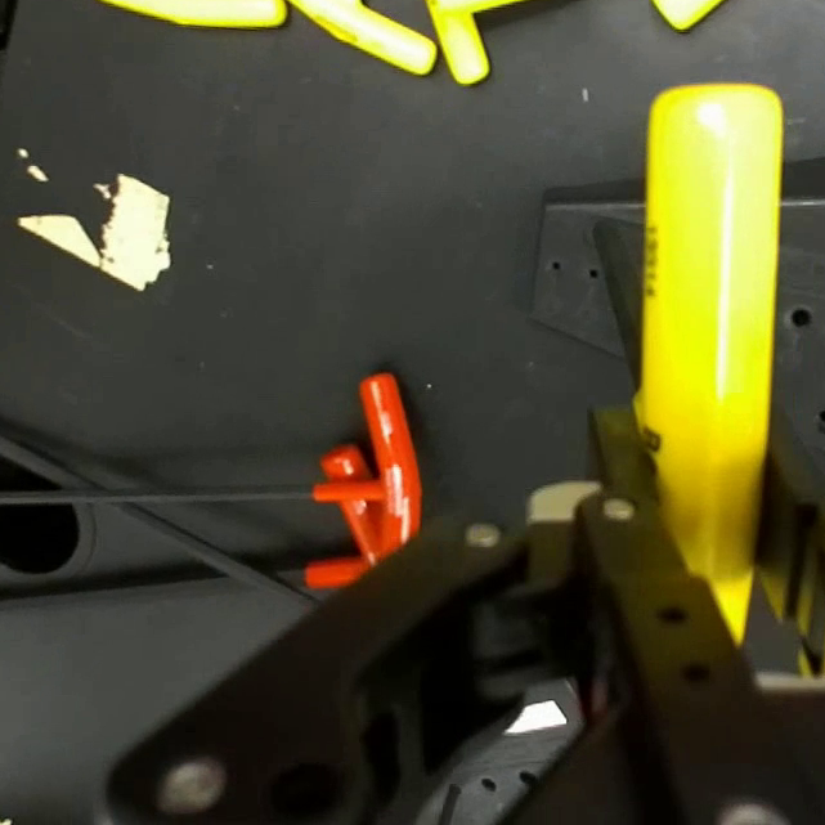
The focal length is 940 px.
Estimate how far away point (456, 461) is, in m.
0.45
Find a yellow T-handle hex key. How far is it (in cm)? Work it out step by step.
Pixel: (718, 121)
Edges: (641, 357), (770, 362)
Apparent span = √((770 - 641)² + (362 - 357)²) = 129 px
Real span ≈ 2.0 cm
Depth = focal length × real span / apparent span = 940 × 2.0 / 129 = 14.6 cm
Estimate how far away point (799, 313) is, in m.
0.36
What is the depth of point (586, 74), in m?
0.38
